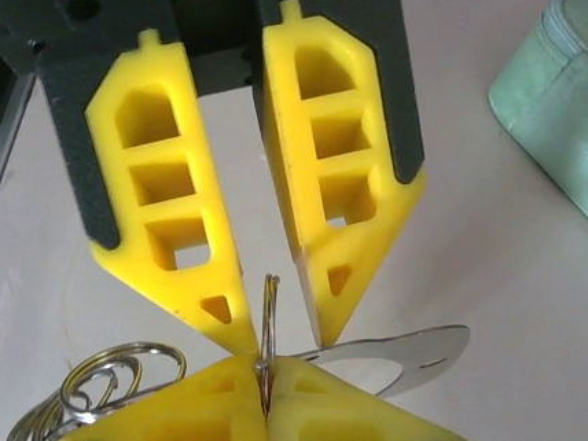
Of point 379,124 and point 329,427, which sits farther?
point 379,124

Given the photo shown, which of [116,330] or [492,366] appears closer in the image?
[116,330]

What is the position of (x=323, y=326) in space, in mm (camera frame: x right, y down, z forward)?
(6, 20, 106)

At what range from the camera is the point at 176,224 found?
3.99 inches

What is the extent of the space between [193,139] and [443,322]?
270 millimetres

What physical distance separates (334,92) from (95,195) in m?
0.05

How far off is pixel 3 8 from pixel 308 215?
0.235 ft

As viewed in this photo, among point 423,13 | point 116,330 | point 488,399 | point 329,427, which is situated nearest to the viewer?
point 329,427

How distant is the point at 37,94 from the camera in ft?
1.17

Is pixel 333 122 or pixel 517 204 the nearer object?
pixel 333 122

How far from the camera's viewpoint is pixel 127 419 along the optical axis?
0.07 metres

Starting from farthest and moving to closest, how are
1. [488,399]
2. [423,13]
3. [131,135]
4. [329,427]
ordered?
[423,13], [488,399], [131,135], [329,427]

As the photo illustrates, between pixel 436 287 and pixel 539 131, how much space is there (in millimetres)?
147

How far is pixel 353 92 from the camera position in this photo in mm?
103

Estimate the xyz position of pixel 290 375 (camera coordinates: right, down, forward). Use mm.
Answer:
(-1, 24, 84)

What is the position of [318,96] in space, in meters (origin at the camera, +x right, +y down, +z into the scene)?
(0.005, -0.026, 0.112)

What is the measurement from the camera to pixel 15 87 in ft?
1.17

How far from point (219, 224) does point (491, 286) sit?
0.29 metres

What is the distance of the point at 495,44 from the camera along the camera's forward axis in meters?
0.48

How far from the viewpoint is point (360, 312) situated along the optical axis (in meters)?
0.33

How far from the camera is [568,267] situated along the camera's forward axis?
14.66 inches

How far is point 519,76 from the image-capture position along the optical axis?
1.303ft

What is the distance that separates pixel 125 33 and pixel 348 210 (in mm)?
57
